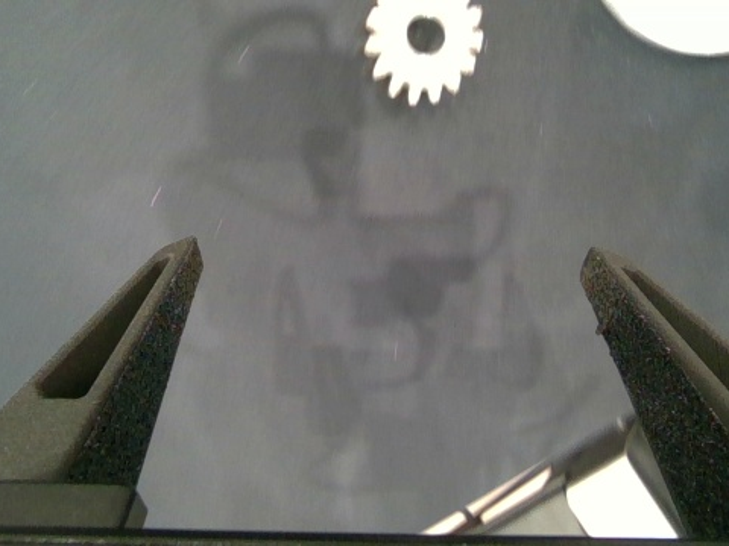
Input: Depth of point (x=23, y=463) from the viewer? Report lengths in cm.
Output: Around 6.4 centimeters.
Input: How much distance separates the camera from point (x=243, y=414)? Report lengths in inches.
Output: Around 9.8 inches.
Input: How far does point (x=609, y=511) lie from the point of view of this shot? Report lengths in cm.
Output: Roughly 31.5 centimeters.
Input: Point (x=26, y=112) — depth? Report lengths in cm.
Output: Maybe 18.1 centimeters.
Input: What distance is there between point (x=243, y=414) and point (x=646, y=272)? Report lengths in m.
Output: I get 0.220 meters.
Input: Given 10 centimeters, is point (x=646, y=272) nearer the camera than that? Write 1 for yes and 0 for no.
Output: 0
